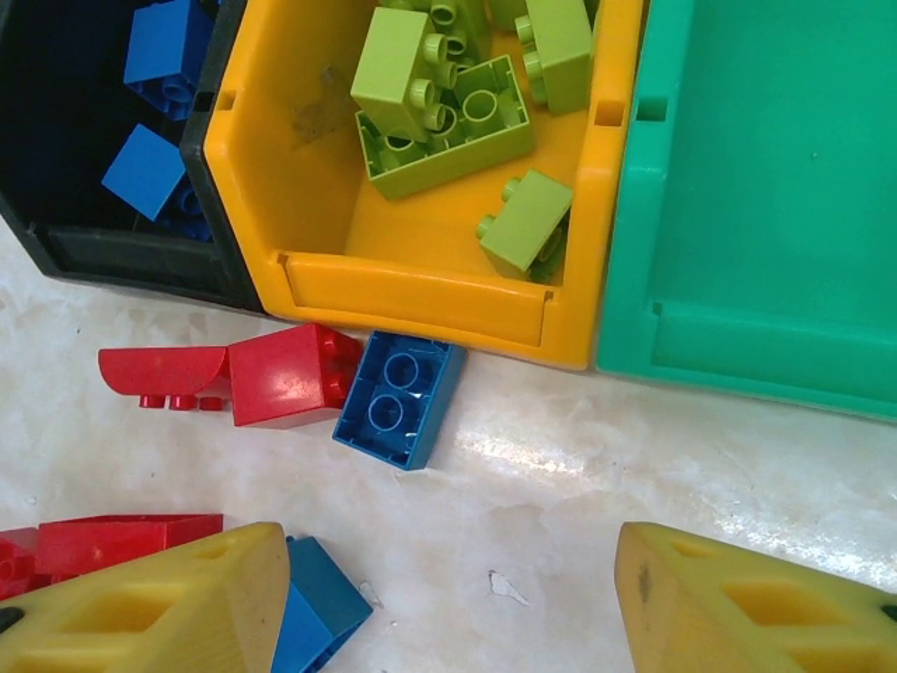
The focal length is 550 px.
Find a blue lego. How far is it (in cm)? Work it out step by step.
Pixel: (407, 379)
Edges: (355, 379), (444, 413)
Apparent size = sqrt((444 - 355)^2 + (413 - 379)^2) = 95 px
Real size: about 3.5 cm
Distance from the camera = focal length * real size / apparent size = 550 * 3.5 / 95 = 20.3 cm
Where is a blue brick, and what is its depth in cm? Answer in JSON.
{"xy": [325, 610], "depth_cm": 18.8}
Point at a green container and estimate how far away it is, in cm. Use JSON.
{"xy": [751, 276], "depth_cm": 18.5}
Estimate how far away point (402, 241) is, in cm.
22.5
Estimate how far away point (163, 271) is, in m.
0.216
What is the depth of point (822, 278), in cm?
17.9
